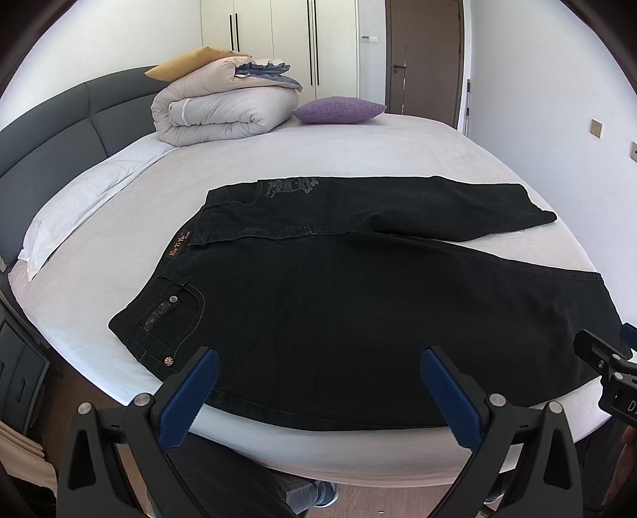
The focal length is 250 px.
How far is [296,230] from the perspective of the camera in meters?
0.332

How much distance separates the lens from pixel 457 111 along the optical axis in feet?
6.210

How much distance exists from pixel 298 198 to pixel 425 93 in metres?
2.692

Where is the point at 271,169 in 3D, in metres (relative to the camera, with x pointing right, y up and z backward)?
(-0.117, 0.262, -0.540)

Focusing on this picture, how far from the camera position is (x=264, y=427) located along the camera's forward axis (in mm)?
164

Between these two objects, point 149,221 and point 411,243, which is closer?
point 411,243

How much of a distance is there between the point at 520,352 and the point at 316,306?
0.716 feet

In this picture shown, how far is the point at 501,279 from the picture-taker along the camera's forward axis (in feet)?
0.758

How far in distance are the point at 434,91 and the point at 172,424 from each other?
3045 mm

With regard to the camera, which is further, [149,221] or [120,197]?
[120,197]

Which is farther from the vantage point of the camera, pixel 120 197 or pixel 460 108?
pixel 460 108

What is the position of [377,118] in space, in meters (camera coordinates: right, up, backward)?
(0.309, 0.866, -1.089)

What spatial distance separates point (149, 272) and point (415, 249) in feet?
1.220

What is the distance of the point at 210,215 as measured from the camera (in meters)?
0.384

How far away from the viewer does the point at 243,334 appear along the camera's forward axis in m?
0.222

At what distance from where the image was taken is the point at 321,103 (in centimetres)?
91.8

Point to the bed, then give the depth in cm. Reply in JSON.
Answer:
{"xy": [358, 151], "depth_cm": 62.0}

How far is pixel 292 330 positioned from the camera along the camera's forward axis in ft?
0.732

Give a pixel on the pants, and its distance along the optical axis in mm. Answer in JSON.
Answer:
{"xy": [339, 302], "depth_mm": 242}
